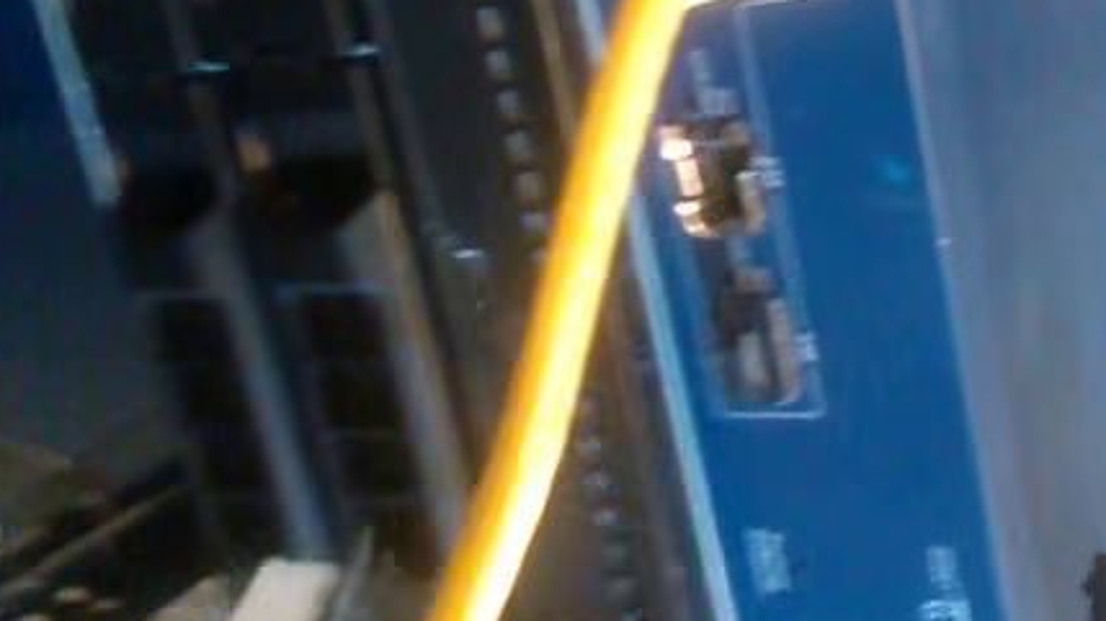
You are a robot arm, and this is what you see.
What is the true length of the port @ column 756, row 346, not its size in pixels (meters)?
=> 0.021
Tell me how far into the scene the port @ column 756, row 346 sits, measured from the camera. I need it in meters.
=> 0.218
